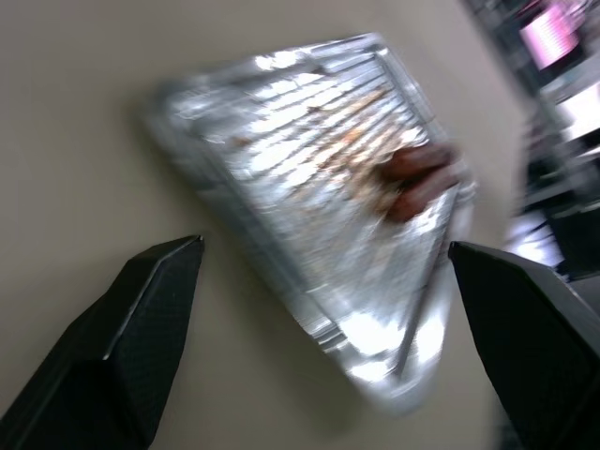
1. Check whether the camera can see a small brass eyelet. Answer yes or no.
No.
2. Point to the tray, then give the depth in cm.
x=308, y=187, 16.4 cm
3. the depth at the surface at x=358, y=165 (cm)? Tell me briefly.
The depth is 20.2 cm.
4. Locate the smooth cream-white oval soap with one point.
I can't answer that: there isn't a smooth cream-white oval soap in the photo.
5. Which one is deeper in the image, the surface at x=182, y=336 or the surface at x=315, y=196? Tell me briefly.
The surface at x=315, y=196, I'd say.
